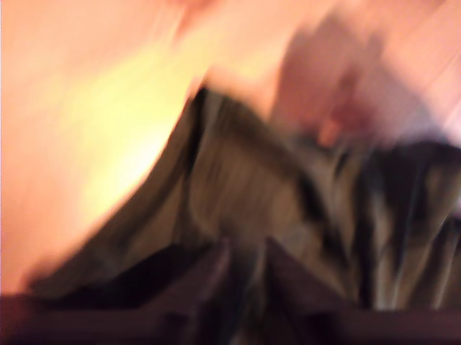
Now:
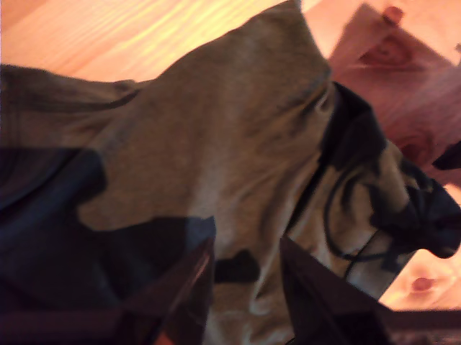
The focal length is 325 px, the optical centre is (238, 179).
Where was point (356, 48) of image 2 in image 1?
[323, 107]
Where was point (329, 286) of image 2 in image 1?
on the gripper
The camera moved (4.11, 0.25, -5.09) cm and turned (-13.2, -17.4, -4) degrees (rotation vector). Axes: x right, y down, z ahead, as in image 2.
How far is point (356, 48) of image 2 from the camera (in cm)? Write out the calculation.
In image 1: (323, 107)
Lens distortion: small
Without the rotation = (323, 107) rotated by (13.2, 17.4, 4) degrees = (465, 16)
Parallax in x = 465 - 356 = 109 px
Pixels from centre = 465 - 238 = 227 px
Depth = (focal length · move right - pixels from centre · move ahead) / parallax = (325 · 4.11 - 227 · (-5.09)) / 109 = (1335.75 - (-1155.43)) / 109 = 2491.18 / 109 = 22.9 cm
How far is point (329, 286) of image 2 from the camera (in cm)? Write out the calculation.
In image 1: it moves with the camera, so can't triangulate
Estimated depth ≈ 9.0 cm
